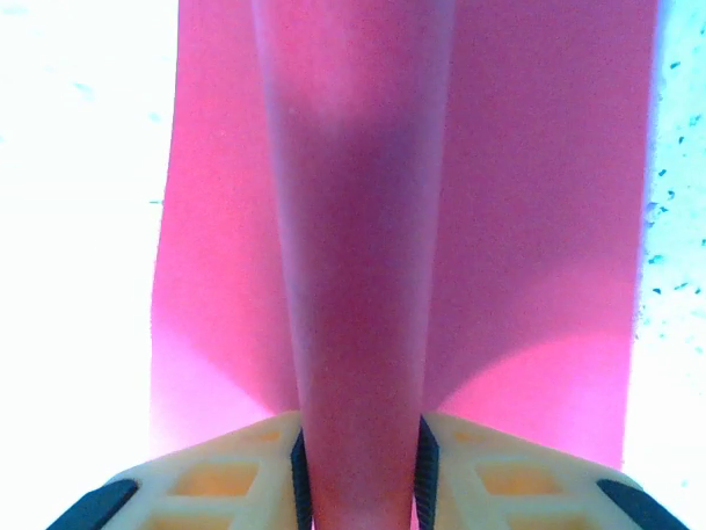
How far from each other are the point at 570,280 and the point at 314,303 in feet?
0.240

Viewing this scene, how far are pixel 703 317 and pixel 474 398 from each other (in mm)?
61

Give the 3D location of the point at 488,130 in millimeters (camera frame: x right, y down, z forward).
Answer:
(30, -30, 100)

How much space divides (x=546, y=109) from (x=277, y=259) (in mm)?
69

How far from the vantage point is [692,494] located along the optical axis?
128 mm

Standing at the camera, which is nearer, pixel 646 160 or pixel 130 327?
pixel 646 160

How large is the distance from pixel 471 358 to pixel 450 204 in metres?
0.040

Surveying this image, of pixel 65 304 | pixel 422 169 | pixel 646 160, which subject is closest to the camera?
pixel 422 169

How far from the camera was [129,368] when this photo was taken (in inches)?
5.15

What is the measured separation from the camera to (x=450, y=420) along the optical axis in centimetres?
8.2

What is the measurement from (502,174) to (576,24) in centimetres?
3.4

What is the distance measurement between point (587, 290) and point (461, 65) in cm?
6.2

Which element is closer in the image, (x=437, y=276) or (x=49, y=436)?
(x=437, y=276)

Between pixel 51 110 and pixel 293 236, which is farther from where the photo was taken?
pixel 51 110

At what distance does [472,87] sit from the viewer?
0.321ft

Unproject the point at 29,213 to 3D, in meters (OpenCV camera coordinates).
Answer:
(-0.085, -0.013, 0.119)

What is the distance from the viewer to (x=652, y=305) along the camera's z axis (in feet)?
0.369

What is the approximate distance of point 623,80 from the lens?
9.7 cm

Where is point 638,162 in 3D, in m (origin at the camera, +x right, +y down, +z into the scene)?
(0.065, -0.023, 0.102)

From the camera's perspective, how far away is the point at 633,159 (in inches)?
4.03

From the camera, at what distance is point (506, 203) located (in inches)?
4.12

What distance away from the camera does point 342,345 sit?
68 millimetres

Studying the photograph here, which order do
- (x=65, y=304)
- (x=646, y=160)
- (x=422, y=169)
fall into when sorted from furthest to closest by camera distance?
(x=65, y=304) → (x=646, y=160) → (x=422, y=169)
